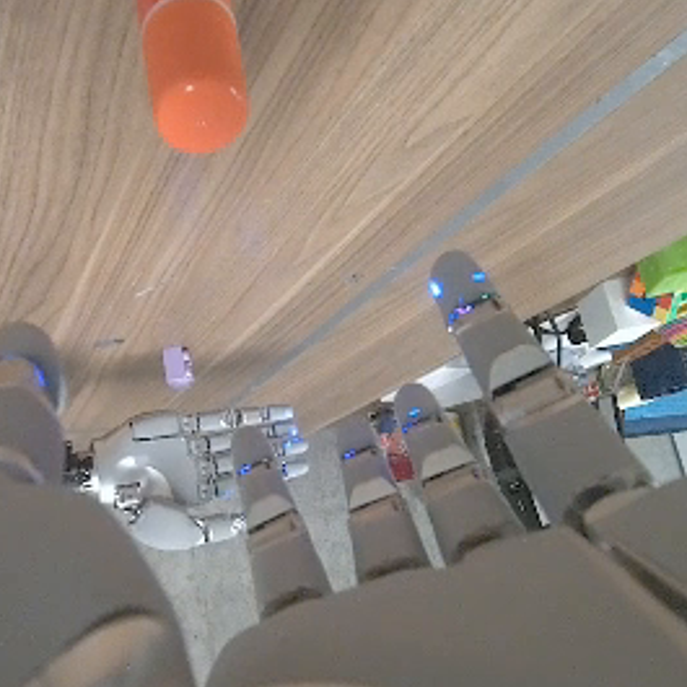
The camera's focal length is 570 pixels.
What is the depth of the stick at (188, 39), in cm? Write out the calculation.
True span ≈ 2.5 cm
Opposite edges: (141, 46), (236, 32)
Span in pixels = √((236 - 141)² + (46 - 32)²) = 96 px
Depth = focal length × true span / span in pixels = 570 × 2.5 / 96 = 14.8 cm
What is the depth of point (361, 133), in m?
0.328
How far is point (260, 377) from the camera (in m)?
0.690
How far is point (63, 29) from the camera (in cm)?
23.8
